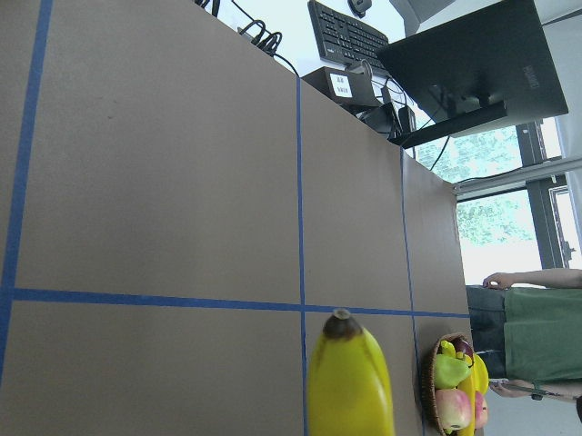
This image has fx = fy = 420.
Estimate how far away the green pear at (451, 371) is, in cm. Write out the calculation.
Physical size ≈ 7.1 cm
Endpoints: (434, 371), (469, 371)
Size in pixels = 469 − 434 = 35 px
Depth = focal length × physical size / size in pixels = 420 × 7.1 / 35 = 85.2 cm
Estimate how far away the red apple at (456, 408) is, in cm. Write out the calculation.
Physical size ≈ 6.6 cm
Endpoints: (438, 411), (470, 406)
Size in pixels = √((470 − 438)² + (411 − 406)²) = 32 px
Depth = focal length × physical size / size in pixels = 420 × 6.6 / 32 = 86.6 cm
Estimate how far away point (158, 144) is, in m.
0.488
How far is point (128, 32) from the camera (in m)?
0.482
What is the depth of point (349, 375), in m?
0.177
